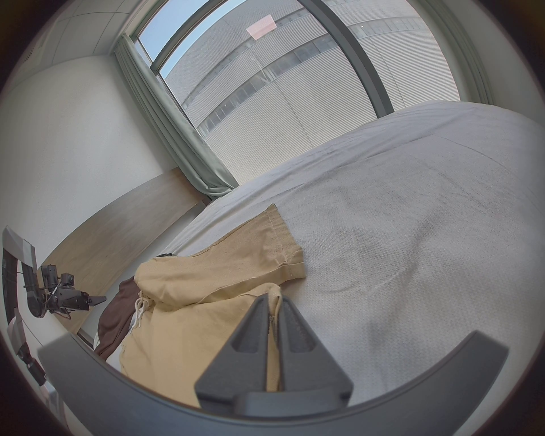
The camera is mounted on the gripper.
**Measure the straight-line distance from the spot at (370, 270) to the spot at (342, 142).
A) 72 in
B) 51 in
C) 25 in
D) 36 in**
C

**Measure the spot at (241, 171) to the spot at (374, 131), straight line.
A) 19 in
B) 42 in
C) 201 in
D) 91 in**
B

**Find the real distance, not the image one, between the spot at (295, 254) and the spot at (298, 217).
A) 8 in
B) 5 in**
B

**What's the depth to the spot at (262, 159)?
A) 31 in
B) 46 in**
B

